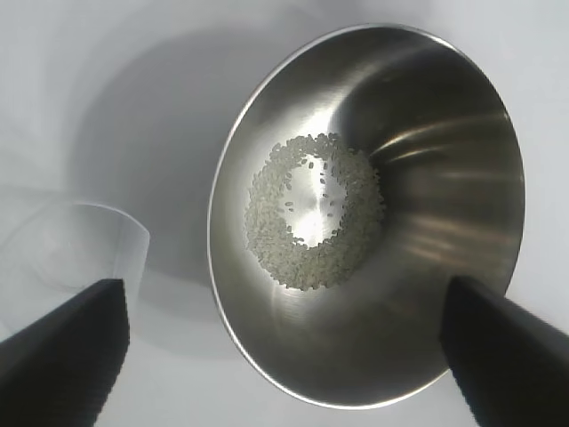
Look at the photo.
which one is more distant point column 542, row 384 or point column 351, row 285
point column 351, row 285
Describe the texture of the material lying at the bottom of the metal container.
Grainy, made of small pale grains
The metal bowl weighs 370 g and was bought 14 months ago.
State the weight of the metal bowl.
The metal bowl weighs 370 g.
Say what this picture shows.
A shiny metal bowl with a ring of small pale grains in it sits on a white surface, beside a clear container.
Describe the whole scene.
A silver metal bowl stands on a plain white surface, with small pale grains scattered in a ring around its bare, shiny centre. A clear container is partly visible at the left, and a soft shadow falls on the surface beside the bowl. Two dark, blurry gripper fingers show at the lower left and lower right.
